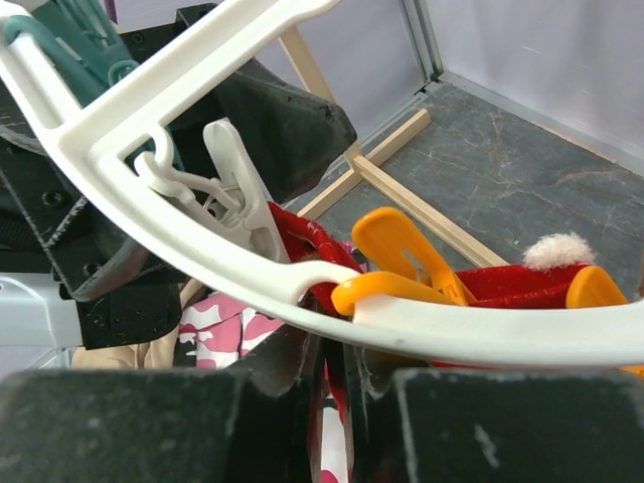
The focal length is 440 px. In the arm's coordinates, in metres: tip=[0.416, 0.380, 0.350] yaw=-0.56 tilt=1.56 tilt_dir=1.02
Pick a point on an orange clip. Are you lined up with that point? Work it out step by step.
Orange clip: pixel (376, 282)
Spot straight below the gripper: (333, 291)
Gap right in the picture ≈ 0.029 m
Gap up in the picture ≈ -0.034 m (as if seen from straight overhead; perspective puts the point's pixel above the landing spot)
Picture right, in the arm's axes = (cos(yaw), sin(yaw)) = (cos(-0.56), sin(-0.56)) = (0.847, -0.531)
Picture up, in the arm's axes = (-sin(yaw), cos(yaw)) = (0.531, 0.847)
Move = gap right · picture right + gap up · picture up = 0.029 · (0.847, -0.531) + (-0.034) · (0.531, 0.847) = (0.007, -0.044) m
Goal = tip + move = (0.416, 0.380) + (0.007, -0.044) = (0.423, 0.336) m
Length of the move = √(0.007² + (-0.044)²) = 0.045 m
Lined up (within 0.02 m)? 0.045 ≥ 0.02, so no
